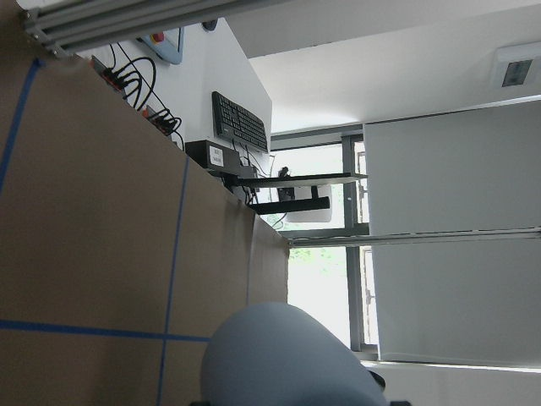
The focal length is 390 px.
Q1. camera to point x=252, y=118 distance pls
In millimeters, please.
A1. 1560 mm

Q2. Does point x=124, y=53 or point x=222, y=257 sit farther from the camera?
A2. point x=222, y=257

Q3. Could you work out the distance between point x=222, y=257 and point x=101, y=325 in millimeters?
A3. 472 mm

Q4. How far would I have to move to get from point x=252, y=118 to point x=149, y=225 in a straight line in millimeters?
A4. 882 mm

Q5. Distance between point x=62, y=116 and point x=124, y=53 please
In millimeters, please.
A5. 347 mm

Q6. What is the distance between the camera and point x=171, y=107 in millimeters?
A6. 1033 mm

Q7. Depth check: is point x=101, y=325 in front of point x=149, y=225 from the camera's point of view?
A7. yes

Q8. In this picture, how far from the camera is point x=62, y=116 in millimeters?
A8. 586 mm

